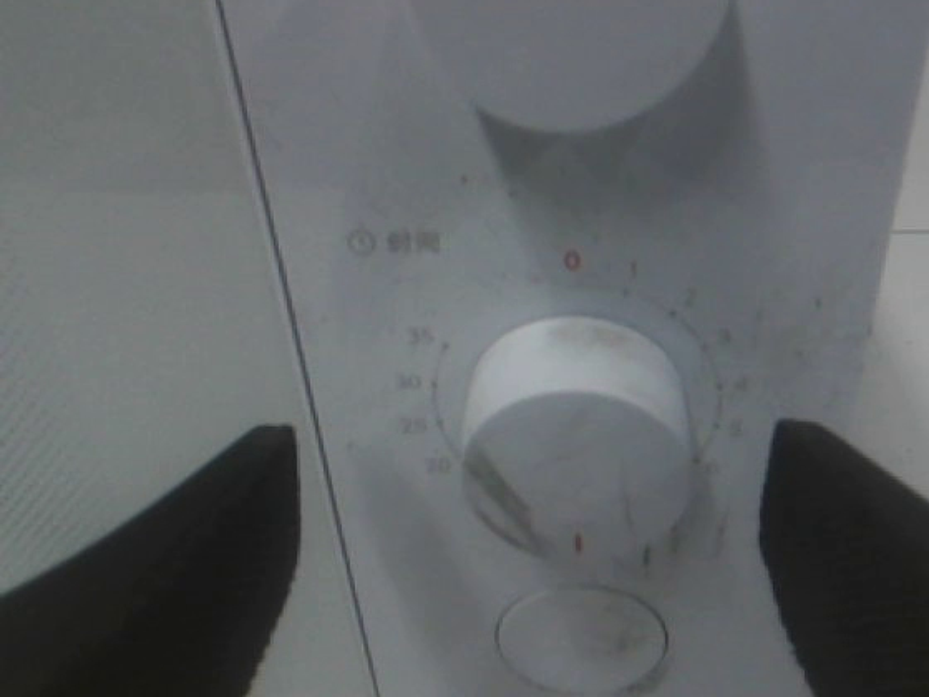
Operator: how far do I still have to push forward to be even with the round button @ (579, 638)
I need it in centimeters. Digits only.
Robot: 3.2
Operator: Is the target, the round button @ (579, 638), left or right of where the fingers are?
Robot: right
